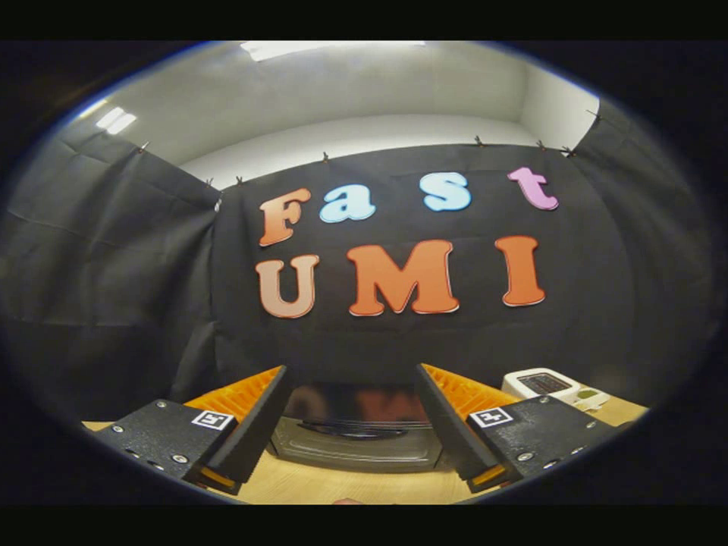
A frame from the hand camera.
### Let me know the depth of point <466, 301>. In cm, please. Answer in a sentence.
It's 80.9 centimeters away.

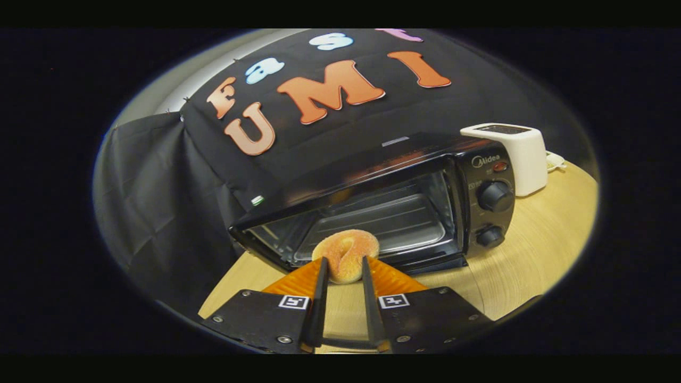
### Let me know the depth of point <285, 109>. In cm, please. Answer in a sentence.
It's 66.8 centimeters away.

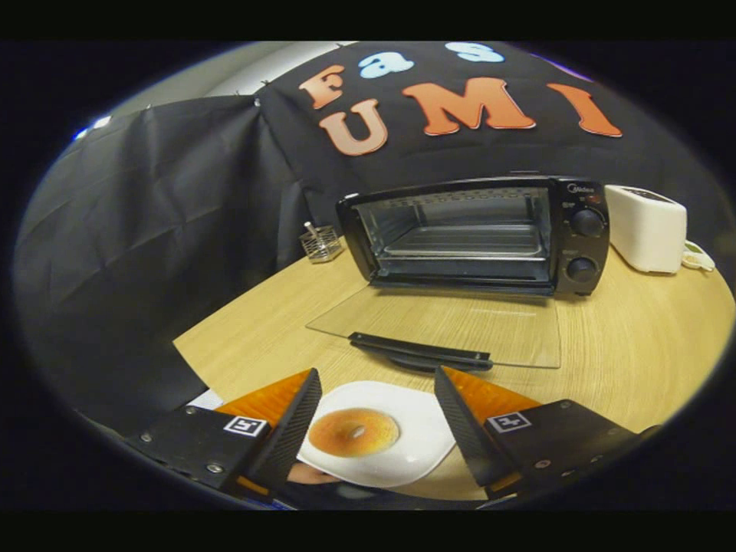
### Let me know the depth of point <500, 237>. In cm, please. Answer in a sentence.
It's 39.1 centimeters away.

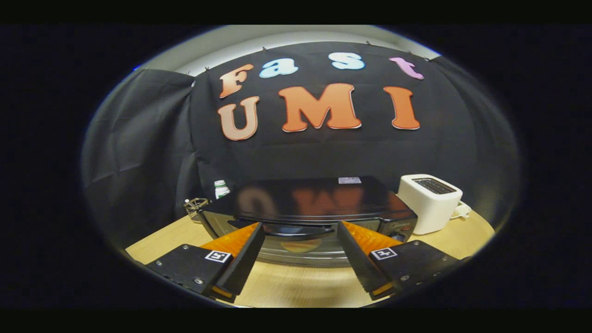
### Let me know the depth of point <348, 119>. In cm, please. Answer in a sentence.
It's 67.2 centimeters away.

